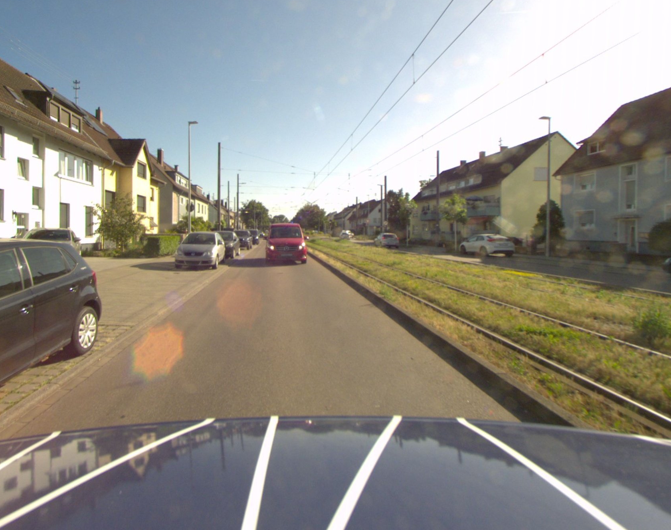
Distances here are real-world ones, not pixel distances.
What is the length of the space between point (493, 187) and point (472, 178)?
5.18 m

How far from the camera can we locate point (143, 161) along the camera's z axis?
86.8 feet

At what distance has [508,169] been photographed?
136 feet

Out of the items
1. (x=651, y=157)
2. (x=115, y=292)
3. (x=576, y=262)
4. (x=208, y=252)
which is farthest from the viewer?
(x=651, y=157)

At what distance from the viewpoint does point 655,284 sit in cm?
1360

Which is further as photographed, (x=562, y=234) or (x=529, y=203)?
(x=529, y=203)

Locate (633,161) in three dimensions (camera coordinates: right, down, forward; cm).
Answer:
(1860, -683, 2645)

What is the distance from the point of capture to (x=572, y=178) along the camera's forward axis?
31381mm

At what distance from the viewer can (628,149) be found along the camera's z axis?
27.3 meters

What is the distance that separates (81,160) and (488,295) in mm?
22471

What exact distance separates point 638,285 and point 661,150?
55.3 feet

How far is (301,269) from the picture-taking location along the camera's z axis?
15.3 metres

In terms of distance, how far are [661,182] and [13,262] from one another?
31487mm

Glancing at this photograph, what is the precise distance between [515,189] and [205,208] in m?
42.9

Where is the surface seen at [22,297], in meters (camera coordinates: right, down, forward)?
(-3.08, 0.33, 3.13)

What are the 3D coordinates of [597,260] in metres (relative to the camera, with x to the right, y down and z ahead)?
(13.58, -0.38, 22.16)

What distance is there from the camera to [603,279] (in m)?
14.4

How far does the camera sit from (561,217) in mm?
29466

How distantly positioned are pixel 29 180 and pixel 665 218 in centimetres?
3512

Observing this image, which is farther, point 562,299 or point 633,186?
point 633,186

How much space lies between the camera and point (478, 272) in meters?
14.4

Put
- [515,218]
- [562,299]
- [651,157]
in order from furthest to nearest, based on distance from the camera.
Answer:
[515,218], [651,157], [562,299]

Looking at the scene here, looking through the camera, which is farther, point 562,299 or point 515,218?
point 515,218
